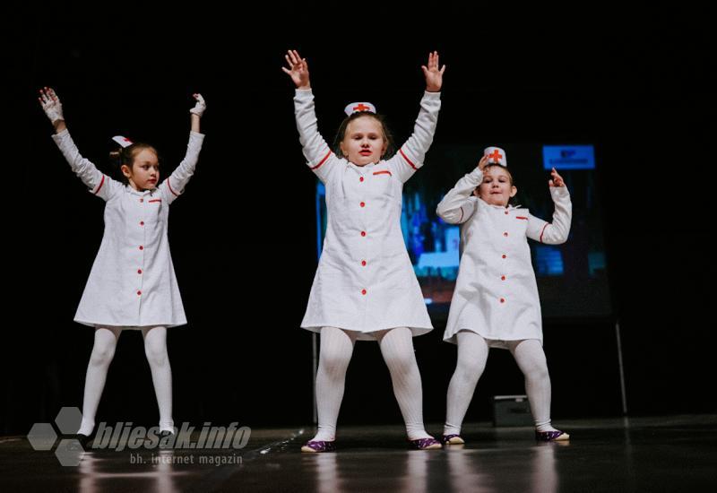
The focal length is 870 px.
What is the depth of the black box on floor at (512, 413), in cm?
465.6
